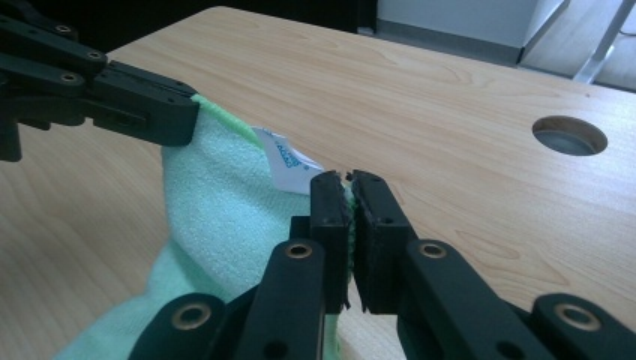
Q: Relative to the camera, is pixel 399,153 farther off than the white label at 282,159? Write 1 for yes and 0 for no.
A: 1
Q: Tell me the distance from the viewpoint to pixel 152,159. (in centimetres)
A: 29 centimetres
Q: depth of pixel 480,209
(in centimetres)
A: 21 centimetres
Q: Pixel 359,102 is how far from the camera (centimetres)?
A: 31 centimetres
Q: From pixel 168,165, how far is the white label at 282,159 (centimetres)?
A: 7 centimetres
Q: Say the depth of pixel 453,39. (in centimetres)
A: 154 centimetres
